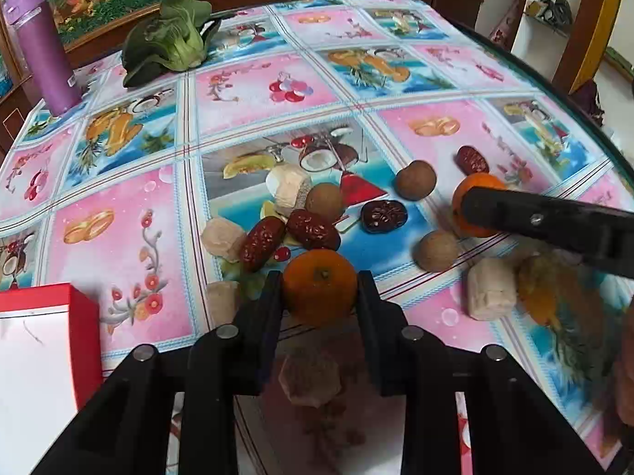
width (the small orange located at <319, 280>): 3 cm
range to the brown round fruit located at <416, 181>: 16 cm
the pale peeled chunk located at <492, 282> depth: 11 cm
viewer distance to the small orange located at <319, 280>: 10 cm
